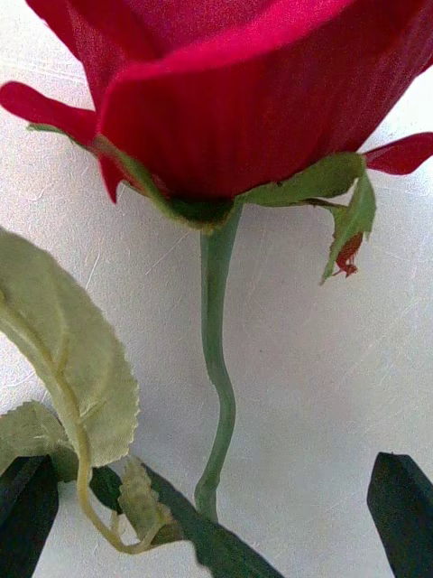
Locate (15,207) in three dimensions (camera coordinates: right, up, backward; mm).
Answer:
(-53, 22, -93)

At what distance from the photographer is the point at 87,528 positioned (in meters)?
0.11

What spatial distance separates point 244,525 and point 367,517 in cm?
4.5

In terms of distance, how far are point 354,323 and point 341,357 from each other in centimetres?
1.2

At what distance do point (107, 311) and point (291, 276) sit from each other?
2.19 inches

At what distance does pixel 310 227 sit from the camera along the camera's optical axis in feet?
0.36

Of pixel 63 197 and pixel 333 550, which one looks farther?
pixel 333 550

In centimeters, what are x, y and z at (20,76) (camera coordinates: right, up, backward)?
(-5.0, 5.5, -9.0)

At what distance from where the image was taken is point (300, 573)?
12.2 centimetres

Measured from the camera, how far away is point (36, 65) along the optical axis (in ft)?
0.30

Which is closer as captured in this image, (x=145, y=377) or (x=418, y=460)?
(x=145, y=377)

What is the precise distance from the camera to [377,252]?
114mm

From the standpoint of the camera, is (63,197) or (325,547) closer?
(63,197)

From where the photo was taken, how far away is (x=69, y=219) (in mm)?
96

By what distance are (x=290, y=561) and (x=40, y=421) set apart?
0.10 meters

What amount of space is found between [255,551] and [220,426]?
0.152 ft

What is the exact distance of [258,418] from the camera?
0.11 metres

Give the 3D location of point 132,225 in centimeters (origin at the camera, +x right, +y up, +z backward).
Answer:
(-2.3, 1.8, -9.9)

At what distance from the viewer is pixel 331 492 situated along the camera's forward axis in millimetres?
120

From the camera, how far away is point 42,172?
3.68 inches

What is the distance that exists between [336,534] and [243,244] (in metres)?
0.11
